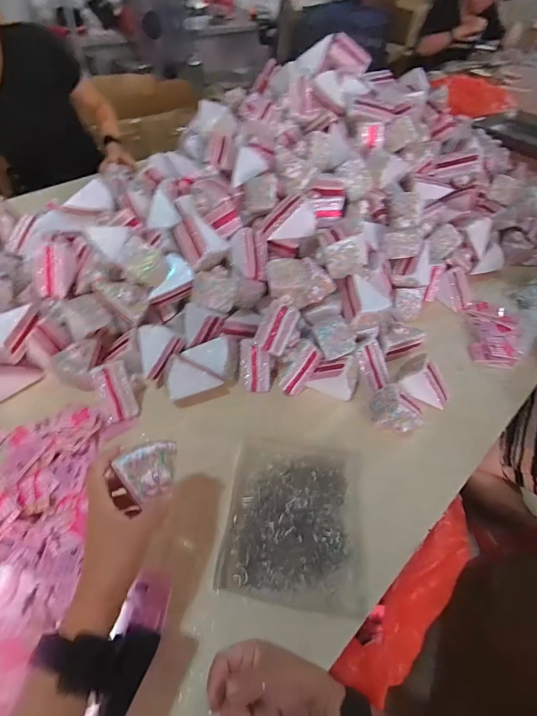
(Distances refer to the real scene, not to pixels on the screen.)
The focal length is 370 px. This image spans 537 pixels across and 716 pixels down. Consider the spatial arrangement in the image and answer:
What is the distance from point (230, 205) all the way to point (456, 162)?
0.583m

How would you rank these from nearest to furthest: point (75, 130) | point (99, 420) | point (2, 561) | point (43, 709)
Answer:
point (43, 709) → point (2, 561) → point (99, 420) → point (75, 130)

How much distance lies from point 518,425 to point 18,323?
1.217 metres

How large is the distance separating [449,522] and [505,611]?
2.367 ft

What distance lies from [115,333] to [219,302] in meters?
0.214

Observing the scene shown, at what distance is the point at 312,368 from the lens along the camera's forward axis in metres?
0.641

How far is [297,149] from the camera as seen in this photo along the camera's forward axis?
29.86 inches

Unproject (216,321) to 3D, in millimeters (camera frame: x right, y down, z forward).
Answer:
(-90, -62, 624)

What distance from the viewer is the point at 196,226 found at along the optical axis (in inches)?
24.05

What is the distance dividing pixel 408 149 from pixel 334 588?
2.997ft

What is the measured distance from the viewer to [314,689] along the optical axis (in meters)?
0.371

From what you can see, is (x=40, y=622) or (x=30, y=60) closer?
(x=40, y=622)

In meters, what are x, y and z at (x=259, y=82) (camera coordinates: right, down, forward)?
(-0.027, -0.727, 0.983)

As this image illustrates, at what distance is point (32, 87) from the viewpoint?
3.418 ft

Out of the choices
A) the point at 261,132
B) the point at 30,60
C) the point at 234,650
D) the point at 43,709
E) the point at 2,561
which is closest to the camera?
the point at 43,709

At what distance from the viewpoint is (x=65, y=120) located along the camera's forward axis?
3.690ft

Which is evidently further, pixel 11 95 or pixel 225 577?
pixel 11 95

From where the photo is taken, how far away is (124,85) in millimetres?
2138

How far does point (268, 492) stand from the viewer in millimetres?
522

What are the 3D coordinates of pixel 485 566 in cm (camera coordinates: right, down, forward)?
(65.6, 63.6, 112.2)

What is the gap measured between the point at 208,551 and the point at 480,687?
46.71 inches

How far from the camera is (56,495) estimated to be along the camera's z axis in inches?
18.71
